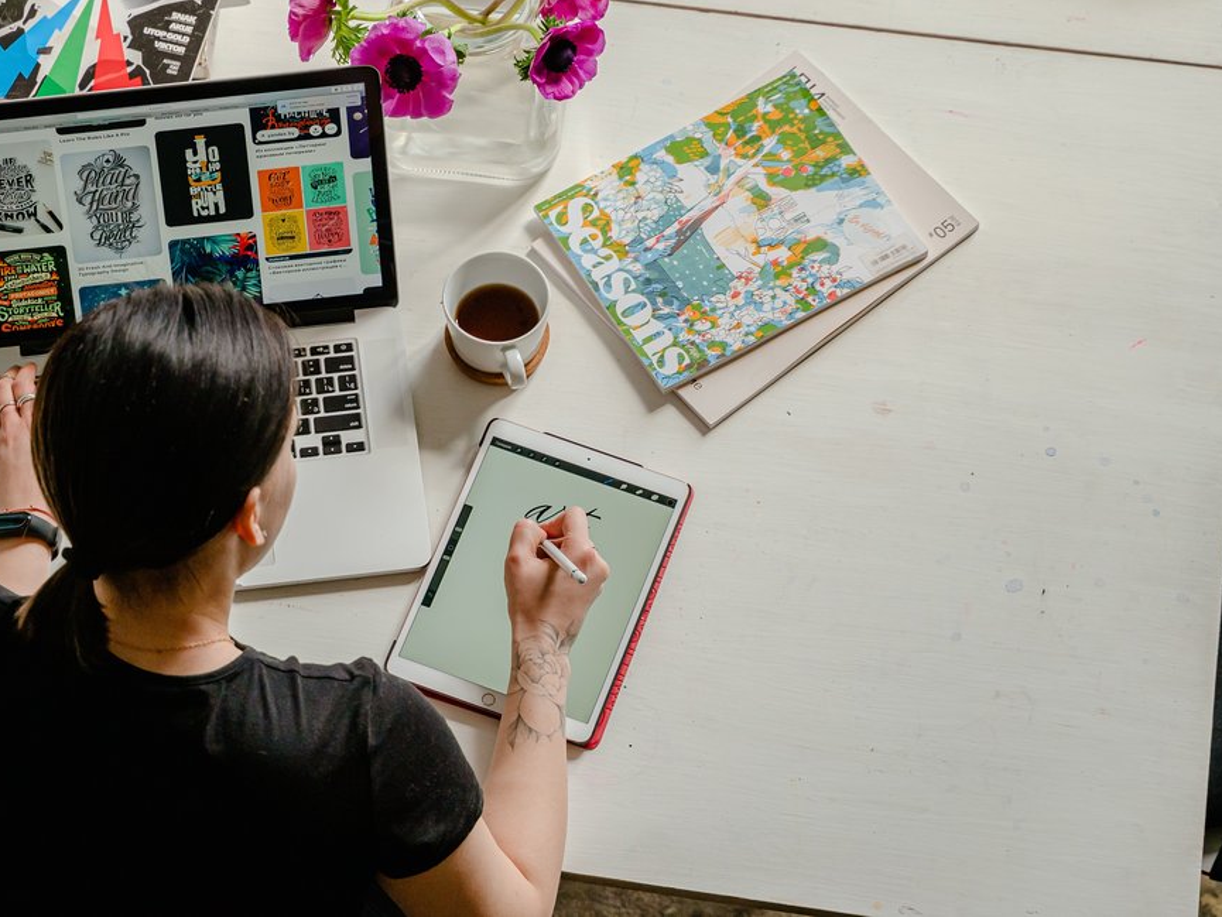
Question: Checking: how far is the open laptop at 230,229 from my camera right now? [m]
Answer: 1.78

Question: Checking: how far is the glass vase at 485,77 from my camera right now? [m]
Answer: 1.82

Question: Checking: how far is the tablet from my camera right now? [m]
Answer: 1.73

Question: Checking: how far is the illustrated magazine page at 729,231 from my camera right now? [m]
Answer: 1.84

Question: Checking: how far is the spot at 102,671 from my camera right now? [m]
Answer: 1.50

